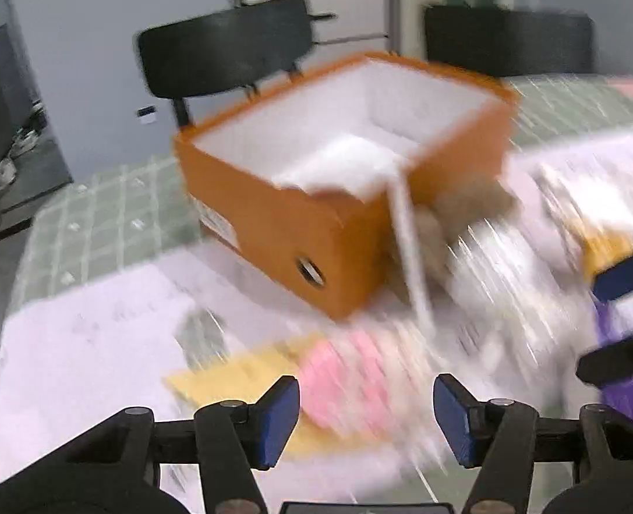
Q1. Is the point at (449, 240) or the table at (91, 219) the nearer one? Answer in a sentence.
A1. Of the point at (449, 240) and the table at (91, 219), nearest the camera position is the point at (449, 240).

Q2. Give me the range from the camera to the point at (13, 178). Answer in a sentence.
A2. The point at (13, 178) appears at a camera distance of 2.298 meters.

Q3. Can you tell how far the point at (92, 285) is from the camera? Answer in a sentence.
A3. The z-distance from the camera to the point at (92, 285) is 0.419 meters.

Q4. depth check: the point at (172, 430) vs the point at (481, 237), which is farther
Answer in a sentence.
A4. Ranking the point at (172, 430) and the point at (481, 237) by depth, the farther comes out as the point at (481, 237).

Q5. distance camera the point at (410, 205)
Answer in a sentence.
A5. From the lens, the point at (410, 205) is about 0.323 meters away.

